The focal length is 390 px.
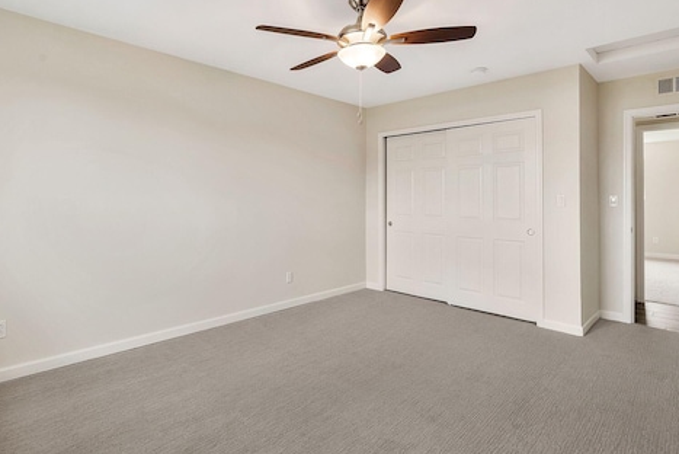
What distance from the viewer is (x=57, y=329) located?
9.41 feet

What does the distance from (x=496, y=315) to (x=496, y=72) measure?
2.53 m

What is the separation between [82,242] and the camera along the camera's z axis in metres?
2.94

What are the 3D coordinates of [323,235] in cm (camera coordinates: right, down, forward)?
(-21, 8, 486)

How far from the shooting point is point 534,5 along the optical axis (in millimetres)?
2538

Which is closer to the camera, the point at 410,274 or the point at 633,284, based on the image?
the point at 633,284

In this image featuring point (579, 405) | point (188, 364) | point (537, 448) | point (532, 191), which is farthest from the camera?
point (532, 191)

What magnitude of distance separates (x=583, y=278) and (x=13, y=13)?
5.15 metres

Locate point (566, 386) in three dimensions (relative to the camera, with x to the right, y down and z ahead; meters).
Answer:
(1.51, 1.05, 2.80)

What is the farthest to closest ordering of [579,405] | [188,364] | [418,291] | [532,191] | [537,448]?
[418,291] → [532,191] → [188,364] → [579,405] → [537,448]

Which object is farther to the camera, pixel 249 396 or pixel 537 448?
pixel 249 396

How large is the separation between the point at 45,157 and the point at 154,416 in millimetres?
1967

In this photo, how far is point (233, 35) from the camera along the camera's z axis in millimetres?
2933

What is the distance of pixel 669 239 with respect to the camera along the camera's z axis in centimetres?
831

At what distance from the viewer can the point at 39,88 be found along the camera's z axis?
2.66 metres

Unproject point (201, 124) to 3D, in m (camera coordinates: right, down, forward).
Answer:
(-1.32, -0.98, 3.60)

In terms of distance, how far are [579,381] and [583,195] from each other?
70.9 inches

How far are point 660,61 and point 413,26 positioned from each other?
8.04ft

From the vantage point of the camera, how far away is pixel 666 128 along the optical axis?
4.97m

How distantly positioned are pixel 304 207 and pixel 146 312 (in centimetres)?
202

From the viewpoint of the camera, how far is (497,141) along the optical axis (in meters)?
4.25

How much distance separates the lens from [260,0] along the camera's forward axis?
240 centimetres

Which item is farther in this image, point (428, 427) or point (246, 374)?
point (246, 374)
